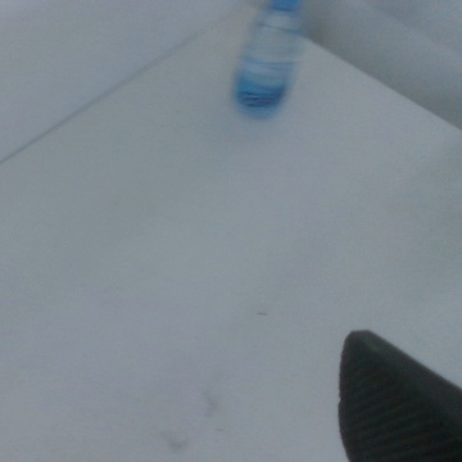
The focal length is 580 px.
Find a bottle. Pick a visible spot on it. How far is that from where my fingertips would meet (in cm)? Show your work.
Where the fingertips would meet: pixel (166, 373), depth ≈ 11.9 cm
Bottle: pixel (266, 71), depth ≈ 65.3 cm
Ahead = object depth - fingertip depth = 65.3 - 11.9 = 53.4 cm
Right of the fingertips ≈ 12.8 cm
Down from the fingertips ≈ -21.2 cm
Total distance = √(ahead² + right² + down²) = √(53.4² + 12.8² + (-21.2)²) = 58.9 cm
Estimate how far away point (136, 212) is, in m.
0.646
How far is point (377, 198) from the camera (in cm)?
65.4
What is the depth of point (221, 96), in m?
0.745
